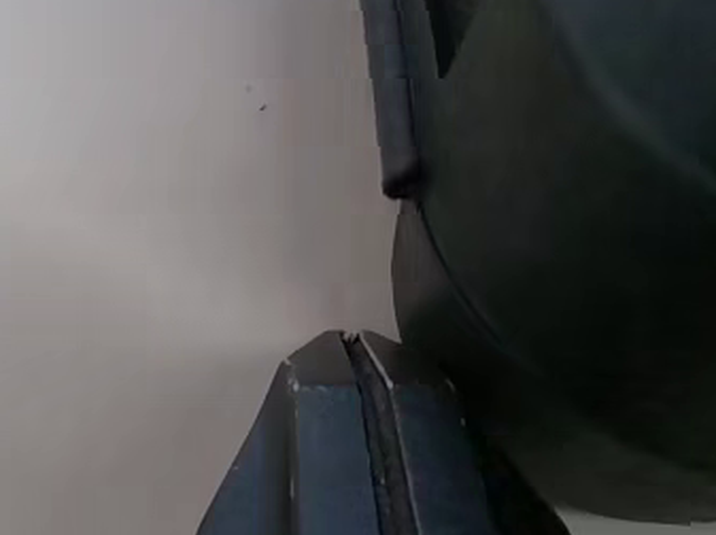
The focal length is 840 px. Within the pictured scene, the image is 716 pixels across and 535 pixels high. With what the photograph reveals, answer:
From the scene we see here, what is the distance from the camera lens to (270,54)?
4.48 inches

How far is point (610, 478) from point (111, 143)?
0.072m

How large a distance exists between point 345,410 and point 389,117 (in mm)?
29

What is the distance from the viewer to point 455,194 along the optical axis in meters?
0.072

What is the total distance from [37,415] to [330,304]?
0.037m

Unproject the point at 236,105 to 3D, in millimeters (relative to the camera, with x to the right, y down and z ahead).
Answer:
(-16, -21, 111)

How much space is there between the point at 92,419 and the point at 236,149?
0.128 feet

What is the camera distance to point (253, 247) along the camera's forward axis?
105 mm

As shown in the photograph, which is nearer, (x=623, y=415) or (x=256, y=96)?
(x=623, y=415)

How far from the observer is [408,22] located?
0.274ft

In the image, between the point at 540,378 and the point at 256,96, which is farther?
the point at 256,96

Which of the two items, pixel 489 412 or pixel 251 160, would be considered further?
pixel 251 160

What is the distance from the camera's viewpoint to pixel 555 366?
6.8 cm

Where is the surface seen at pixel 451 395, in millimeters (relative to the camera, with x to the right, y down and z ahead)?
(8, 11, 74)

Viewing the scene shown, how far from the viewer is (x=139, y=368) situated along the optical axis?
0.097 m

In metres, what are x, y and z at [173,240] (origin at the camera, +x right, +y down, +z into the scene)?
(-0.023, -0.003, 0.104)

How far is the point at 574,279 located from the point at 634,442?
17mm

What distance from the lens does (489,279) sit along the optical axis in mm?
69

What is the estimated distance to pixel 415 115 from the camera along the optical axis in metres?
0.081

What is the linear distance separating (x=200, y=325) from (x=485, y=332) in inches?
1.62

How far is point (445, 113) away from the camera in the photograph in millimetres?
74
